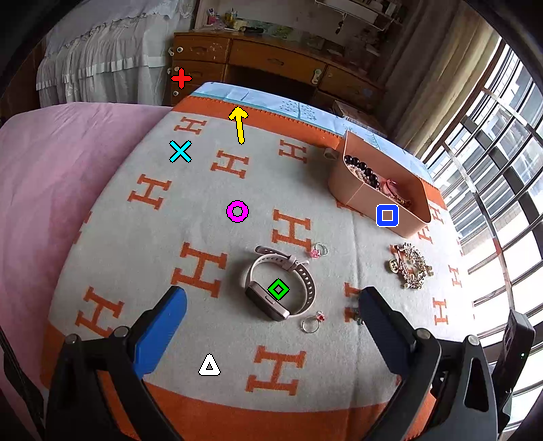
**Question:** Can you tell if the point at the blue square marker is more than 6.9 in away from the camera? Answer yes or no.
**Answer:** Yes.

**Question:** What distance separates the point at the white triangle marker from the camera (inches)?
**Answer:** 5.5 in.

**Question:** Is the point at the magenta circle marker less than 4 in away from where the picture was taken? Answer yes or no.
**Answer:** No.

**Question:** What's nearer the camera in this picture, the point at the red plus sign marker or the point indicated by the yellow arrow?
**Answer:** The point indicated by the yellow arrow.

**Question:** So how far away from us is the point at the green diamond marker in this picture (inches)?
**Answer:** 7.6 in.

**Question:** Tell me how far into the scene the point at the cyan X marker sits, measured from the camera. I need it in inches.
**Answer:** 10.0 in.

